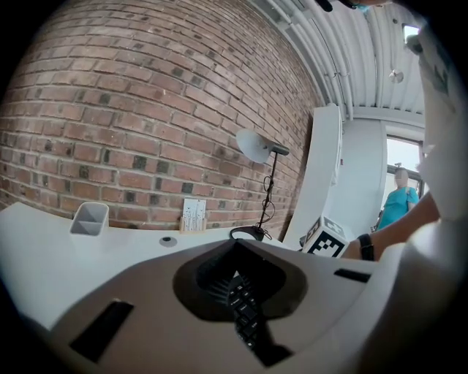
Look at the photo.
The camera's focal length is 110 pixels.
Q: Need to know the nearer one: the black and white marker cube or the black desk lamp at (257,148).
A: The black and white marker cube
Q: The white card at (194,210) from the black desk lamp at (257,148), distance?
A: 0.358 m
